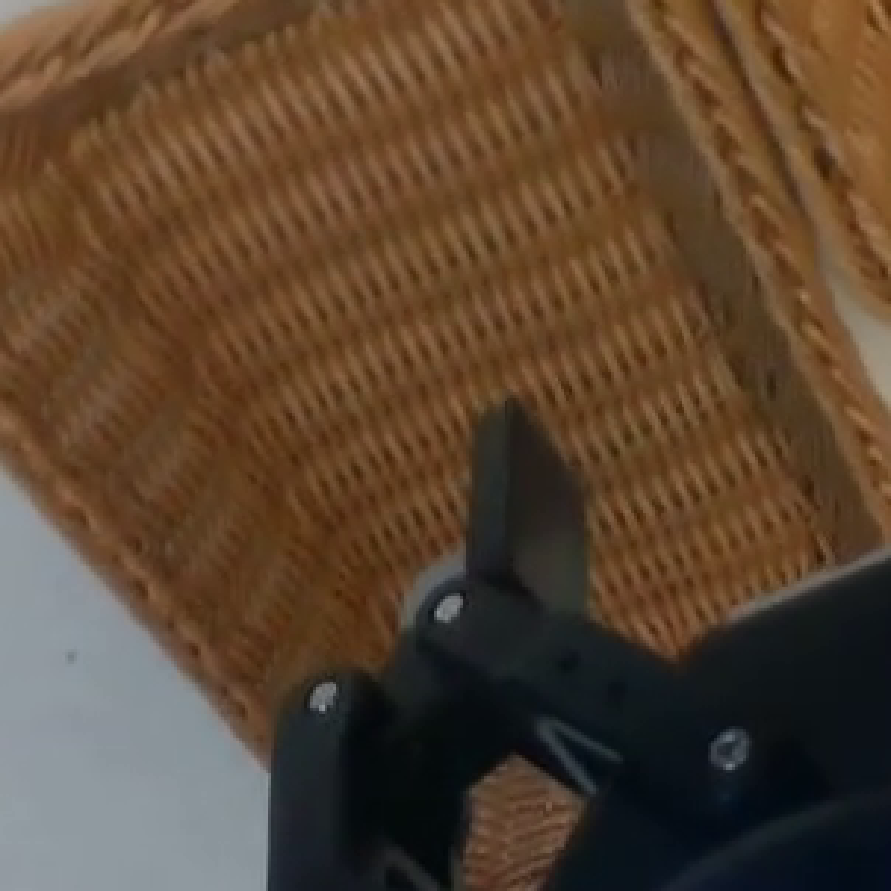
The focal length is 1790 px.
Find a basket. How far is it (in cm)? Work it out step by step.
Location: (402, 157)
Edge pixels: (31, 490), (761, 130)
Apparent span = √((761 - 31)² + (490 - 130)²) = 814 px
Real span ≈ 19.7 cm
Depth = focal length × real span / apparent span = 1790 × 19.7 / 814 = 43.3 cm
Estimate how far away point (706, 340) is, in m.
0.484
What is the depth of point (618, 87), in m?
0.431
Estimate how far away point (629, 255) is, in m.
0.468
